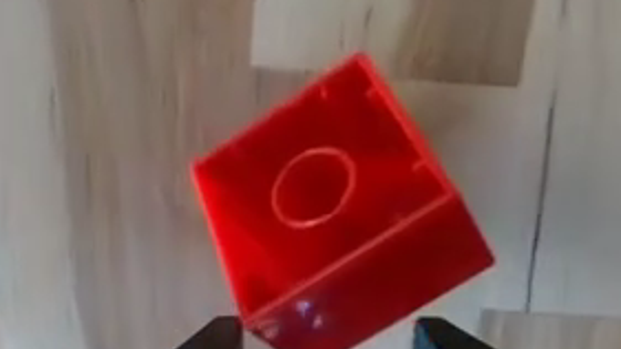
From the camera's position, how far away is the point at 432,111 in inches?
4.79

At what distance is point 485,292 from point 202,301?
0.169 ft

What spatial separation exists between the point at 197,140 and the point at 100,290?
0.03 m

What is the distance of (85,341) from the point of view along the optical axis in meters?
0.13

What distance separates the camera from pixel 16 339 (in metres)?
0.13

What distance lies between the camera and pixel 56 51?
118 mm

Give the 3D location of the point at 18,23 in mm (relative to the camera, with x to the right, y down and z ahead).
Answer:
(-48, -25, 117)

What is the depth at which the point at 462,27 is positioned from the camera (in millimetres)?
119

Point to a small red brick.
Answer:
(334, 215)

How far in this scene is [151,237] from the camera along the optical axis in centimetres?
12.6

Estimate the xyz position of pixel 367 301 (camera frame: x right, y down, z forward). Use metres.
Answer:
(0.008, 0.017, 0.097)

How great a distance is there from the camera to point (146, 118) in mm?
121

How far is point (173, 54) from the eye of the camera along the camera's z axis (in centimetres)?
11.9

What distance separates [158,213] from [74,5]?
0.122 feet
